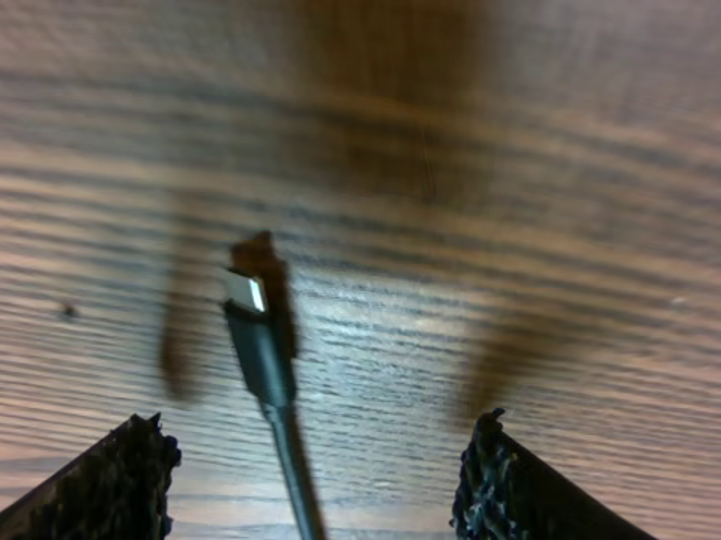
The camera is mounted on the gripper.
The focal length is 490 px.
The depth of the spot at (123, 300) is 3.5 inches.
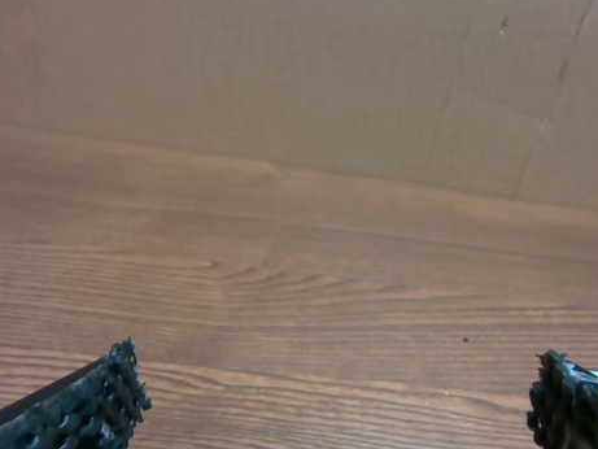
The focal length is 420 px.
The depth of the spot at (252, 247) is 16.7 inches.
